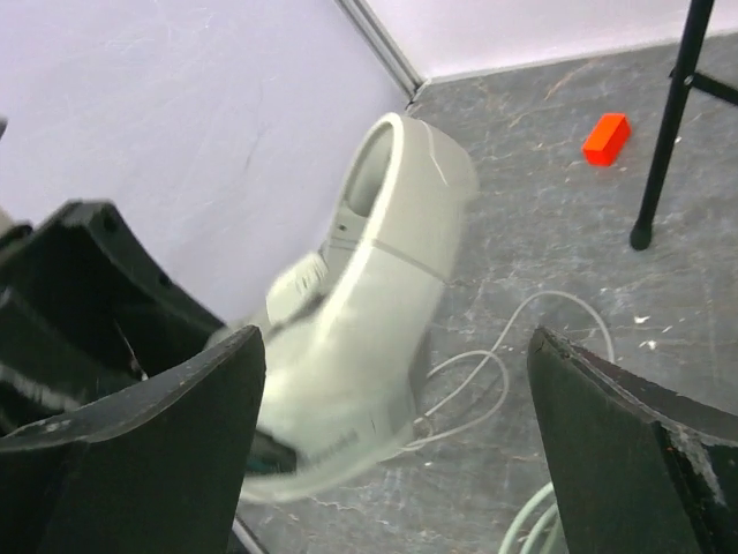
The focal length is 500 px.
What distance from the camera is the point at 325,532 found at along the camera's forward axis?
490 millimetres

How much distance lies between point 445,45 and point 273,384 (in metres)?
0.752

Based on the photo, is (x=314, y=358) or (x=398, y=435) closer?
(x=314, y=358)

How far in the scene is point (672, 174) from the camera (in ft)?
1.502

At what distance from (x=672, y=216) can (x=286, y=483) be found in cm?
40.7

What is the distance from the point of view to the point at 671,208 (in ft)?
1.441

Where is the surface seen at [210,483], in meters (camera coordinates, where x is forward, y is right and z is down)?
(0.107, -0.033, 0.044)

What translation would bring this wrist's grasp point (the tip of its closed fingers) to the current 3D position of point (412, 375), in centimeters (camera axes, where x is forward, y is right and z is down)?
(5.9, 1.0, 2.4)

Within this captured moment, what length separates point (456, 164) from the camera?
220 mm

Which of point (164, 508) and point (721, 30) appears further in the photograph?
point (721, 30)

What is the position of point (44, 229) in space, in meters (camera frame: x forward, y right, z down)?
(0.193, -0.121, -0.018)

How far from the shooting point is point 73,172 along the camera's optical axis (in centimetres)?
64.8

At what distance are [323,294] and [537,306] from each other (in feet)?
1.087

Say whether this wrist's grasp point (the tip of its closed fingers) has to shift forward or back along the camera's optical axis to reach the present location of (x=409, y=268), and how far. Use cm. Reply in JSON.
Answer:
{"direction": "forward", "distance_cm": 4.3}

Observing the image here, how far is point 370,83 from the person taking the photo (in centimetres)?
88.9

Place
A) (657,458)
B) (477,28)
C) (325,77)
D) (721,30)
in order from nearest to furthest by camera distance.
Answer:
(657,458) → (721,30) → (477,28) → (325,77)

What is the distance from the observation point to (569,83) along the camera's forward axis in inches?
24.66

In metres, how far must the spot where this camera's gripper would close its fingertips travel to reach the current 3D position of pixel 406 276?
0.046

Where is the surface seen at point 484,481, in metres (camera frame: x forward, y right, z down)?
(0.414, 0.099, 0.173)

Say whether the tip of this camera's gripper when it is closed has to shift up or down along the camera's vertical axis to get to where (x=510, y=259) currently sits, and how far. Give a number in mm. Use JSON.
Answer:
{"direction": "up", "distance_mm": 37}

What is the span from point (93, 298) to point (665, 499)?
0.697ft

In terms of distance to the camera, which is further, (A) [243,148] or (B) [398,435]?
(A) [243,148]

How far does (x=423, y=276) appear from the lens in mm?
194

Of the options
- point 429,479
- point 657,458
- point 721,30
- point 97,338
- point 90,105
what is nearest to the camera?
point 657,458

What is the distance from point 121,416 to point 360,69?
87.7 cm

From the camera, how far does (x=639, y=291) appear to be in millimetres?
416

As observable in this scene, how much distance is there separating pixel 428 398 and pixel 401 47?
0.637 meters
